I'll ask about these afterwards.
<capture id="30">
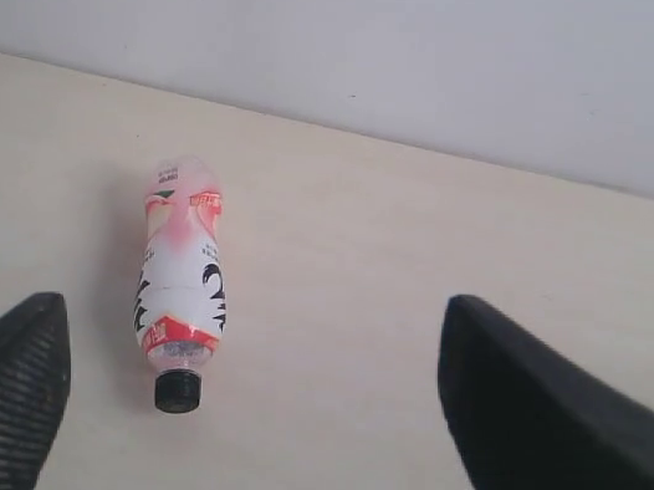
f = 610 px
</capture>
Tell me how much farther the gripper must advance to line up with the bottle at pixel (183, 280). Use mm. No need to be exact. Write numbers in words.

Two hundred eighty-six millimetres

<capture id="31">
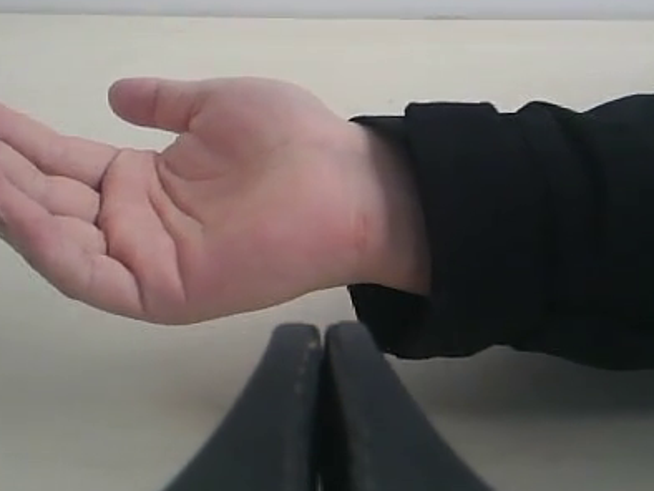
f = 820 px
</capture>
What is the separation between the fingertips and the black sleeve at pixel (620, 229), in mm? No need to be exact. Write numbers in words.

One hundred sixty-nine millimetres

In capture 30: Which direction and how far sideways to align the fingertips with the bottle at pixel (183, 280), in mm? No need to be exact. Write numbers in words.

Left by forty-nine millimetres

